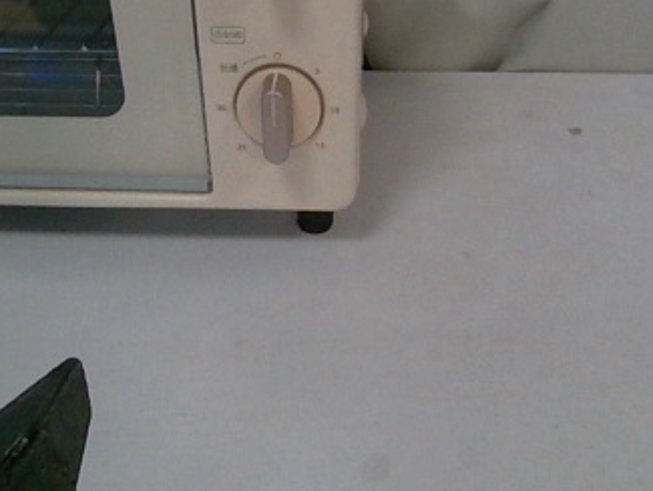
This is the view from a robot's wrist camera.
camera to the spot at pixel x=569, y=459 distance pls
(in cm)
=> 27.5
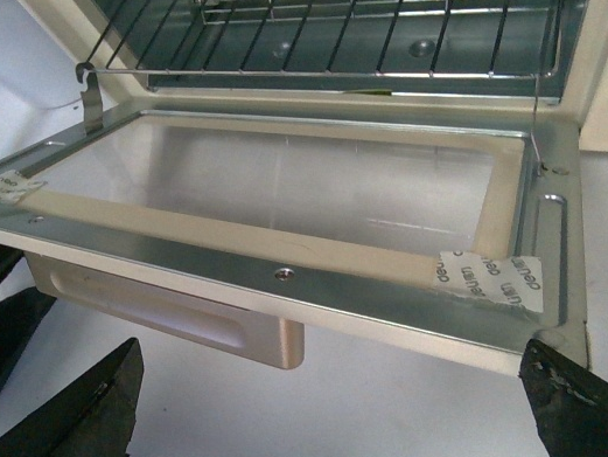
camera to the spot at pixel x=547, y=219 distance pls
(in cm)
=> 16.5
